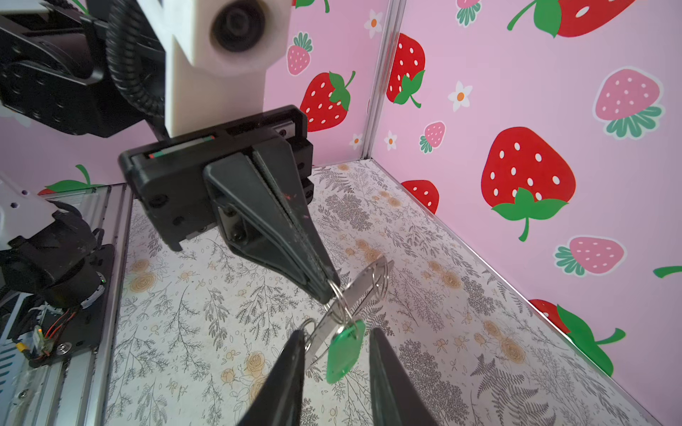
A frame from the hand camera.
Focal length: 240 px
Please report the distance between the lens and point [411, 266].
21.2 inches
Give me the depth of point [250, 283].
18.0 inches
Depth check: is point [217, 209] in front of point [94, 80] from the camera's point of view?
Yes
Could you estimate how far point [199, 191] is from the camera?
4.7 inches
Does point [413, 253] sit beyond the 60 inches mark from the camera?
No
Determine the distance from point [413, 253] to point [250, 283].
14.4 inches
For this image, determine the depth of point [93, 274].
15.3 inches
What is the Euclidean distance between point [94, 80] and point [217, 209]?
4.8 inches
